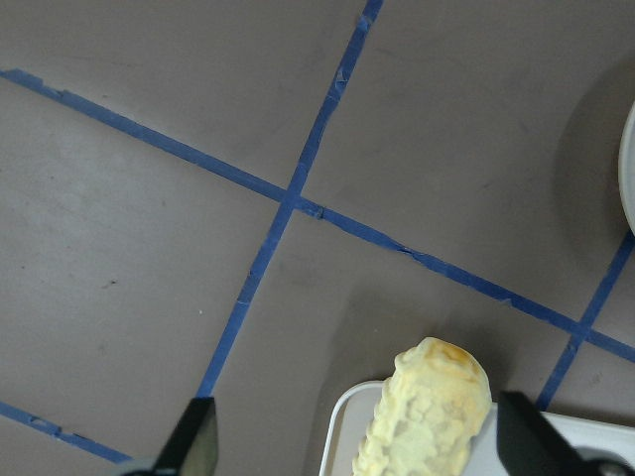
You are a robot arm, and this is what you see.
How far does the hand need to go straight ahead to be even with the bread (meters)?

0.126

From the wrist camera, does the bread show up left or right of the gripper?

right

